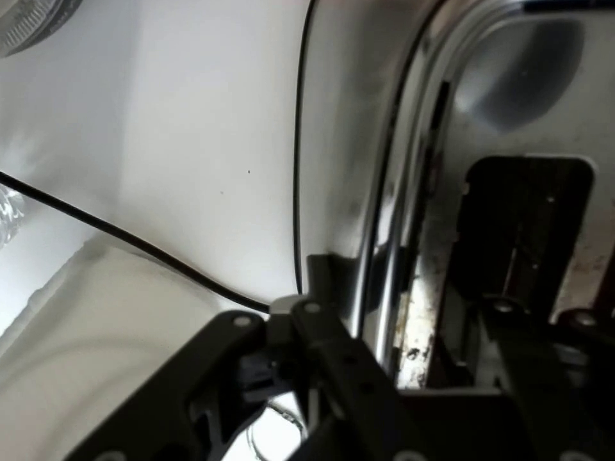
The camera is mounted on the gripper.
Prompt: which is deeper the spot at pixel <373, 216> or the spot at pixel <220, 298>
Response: spot at pixel <220, 298>

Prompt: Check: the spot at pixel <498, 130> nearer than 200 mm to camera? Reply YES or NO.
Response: YES

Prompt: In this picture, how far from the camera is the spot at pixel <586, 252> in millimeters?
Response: 144

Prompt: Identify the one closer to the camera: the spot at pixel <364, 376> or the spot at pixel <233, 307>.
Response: spot at pixel <364, 376>

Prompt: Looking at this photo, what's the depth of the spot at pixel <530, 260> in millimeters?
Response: 149

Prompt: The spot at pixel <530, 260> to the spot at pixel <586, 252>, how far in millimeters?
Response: 15

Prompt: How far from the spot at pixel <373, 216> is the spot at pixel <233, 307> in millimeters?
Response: 247

